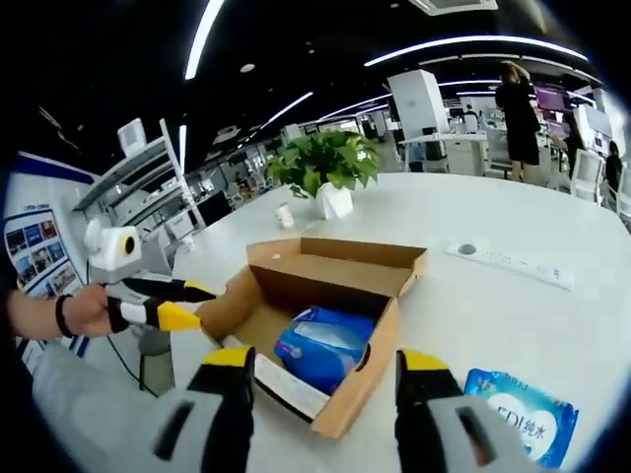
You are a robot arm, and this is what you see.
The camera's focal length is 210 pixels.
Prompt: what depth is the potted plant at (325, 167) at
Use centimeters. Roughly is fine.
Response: 56

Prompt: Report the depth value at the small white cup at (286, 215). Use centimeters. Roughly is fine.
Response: 75

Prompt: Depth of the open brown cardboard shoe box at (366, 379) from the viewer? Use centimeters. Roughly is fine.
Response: 17

